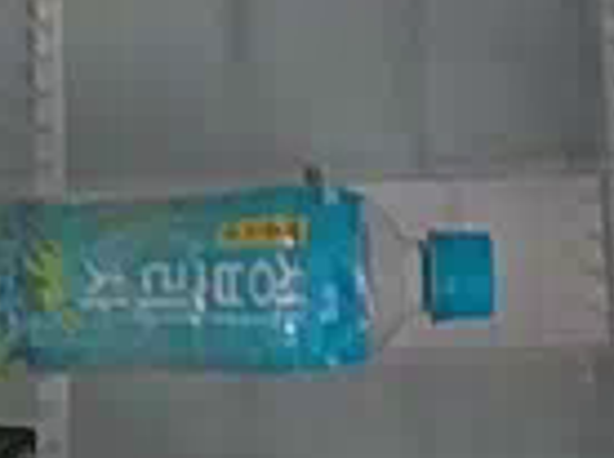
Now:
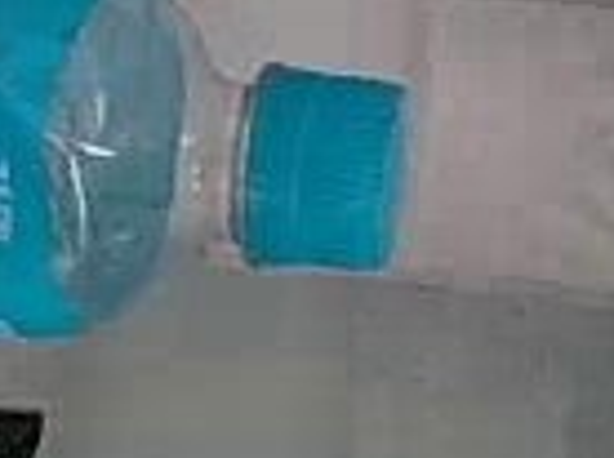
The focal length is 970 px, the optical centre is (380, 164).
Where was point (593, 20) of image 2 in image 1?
[557, 182]
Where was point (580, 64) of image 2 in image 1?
[553, 209]
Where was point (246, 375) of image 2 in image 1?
[365, 436]
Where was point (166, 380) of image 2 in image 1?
[312, 447]
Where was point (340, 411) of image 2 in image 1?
[430, 452]
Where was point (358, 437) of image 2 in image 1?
out of view
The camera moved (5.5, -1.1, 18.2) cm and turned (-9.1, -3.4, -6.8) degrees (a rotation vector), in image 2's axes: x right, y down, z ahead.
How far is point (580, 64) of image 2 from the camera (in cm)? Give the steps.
Match in image 1: (553, 209)
Lens distortion: small
Corrected for the turn = (553, 209) rotated by (9.1, 3.4, 6.8) degrees = (616, 78)
Parallax in x = 616 − 580 = 36 px
Pixels from centre = 616 − 380 = 236 px
Depth = (focal length × move right − pixels from centre × move ahead) ÷ parallax = (970 × 5.5 − 236 × 18.2) ÷ 36 = (5335 − 4295.2) ÷ 36 = 1039.8 ÷ 36 = 28.9 cm
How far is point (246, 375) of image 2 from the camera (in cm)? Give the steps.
Match in image 1: (365, 436)
Lens distortion: small
Corrected for the turn = (365, 436) rotated by (9.1, 3.4, 6.8) degrees = (400, 276)
Parallax in x = 400 − 246 = 154 px
Pixels from centre = 400 − 380 = 20 px
Depth = (focal length × move right − pixels from centre × move ahead) ÷ parallax = (970 × 5.5 − 20 × 18.2) ÷ 154 = (5335 − 364) ÷ 154 = 4971 ÷ 154 = 32.3 cm
